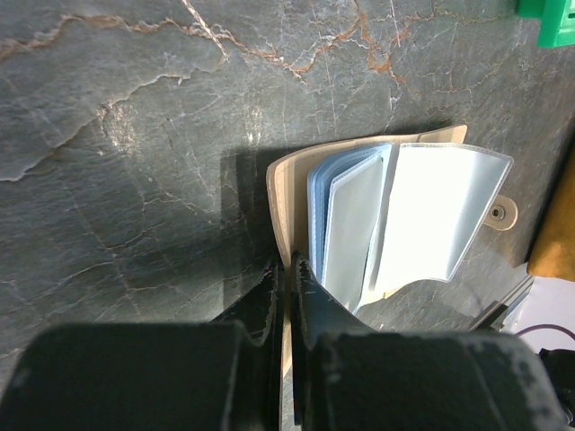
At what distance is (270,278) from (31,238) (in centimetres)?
6.5

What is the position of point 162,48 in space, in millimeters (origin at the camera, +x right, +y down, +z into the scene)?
(-34, -44, 92)

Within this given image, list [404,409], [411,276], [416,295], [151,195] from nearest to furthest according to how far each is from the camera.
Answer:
[404,409], [151,195], [411,276], [416,295]

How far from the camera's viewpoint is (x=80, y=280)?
9.9 centimetres

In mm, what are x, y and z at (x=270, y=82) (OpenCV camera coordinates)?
(-7, -45, 118)

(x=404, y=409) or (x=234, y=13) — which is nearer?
(x=404, y=409)

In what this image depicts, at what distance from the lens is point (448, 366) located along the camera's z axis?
31mm

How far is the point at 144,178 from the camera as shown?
3.98 inches

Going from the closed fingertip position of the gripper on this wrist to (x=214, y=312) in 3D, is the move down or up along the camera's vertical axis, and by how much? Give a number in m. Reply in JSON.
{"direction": "down", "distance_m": 0.018}

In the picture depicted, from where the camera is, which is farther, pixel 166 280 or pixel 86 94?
pixel 166 280

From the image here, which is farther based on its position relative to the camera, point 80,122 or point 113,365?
point 80,122

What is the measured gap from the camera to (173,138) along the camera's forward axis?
0.337ft

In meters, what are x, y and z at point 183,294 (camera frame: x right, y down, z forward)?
(-0.039, 0.028, 0.126)

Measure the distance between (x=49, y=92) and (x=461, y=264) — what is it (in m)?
0.35

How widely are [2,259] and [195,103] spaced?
63 mm

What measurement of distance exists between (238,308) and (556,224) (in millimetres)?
572

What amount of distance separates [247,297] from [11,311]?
0.06 m

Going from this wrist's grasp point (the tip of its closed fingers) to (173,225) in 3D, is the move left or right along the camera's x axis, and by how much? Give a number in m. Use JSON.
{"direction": "left", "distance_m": 0.036}

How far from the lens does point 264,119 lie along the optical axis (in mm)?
122

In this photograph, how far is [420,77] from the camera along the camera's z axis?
0.580ft

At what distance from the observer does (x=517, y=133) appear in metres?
0.31

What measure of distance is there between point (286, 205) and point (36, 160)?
7.5 cm

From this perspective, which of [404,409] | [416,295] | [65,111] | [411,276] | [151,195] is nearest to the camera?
[404,409]

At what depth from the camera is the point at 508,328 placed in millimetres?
696

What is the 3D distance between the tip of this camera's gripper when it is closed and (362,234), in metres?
0.04

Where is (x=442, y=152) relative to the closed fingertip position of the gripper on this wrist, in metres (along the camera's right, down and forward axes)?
(0.076, -0.052, 0.025)

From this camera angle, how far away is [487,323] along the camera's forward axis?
52.3cm
